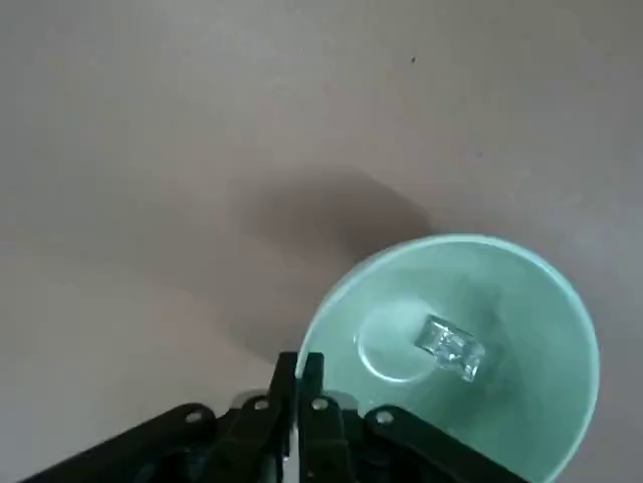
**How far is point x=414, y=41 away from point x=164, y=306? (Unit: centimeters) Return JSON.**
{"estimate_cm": 19.3}

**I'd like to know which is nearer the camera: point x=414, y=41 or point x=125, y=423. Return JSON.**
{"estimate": "point x=414, y=41"}

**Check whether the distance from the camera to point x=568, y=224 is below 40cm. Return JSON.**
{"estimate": true}

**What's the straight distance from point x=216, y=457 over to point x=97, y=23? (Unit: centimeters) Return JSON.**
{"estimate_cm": 20.6}

